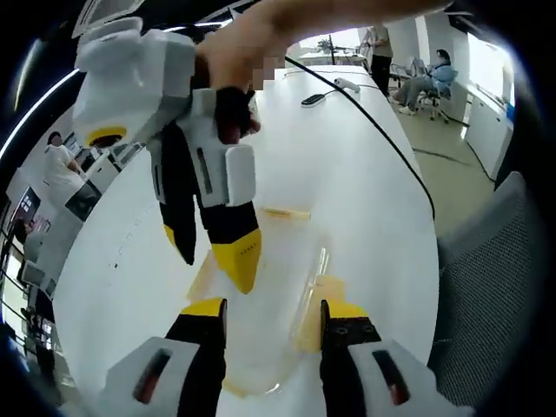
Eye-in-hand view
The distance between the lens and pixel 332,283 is twenty centimetres.
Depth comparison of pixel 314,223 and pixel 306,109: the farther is pixel 306,109.
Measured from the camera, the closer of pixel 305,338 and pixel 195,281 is pixel 305,338.
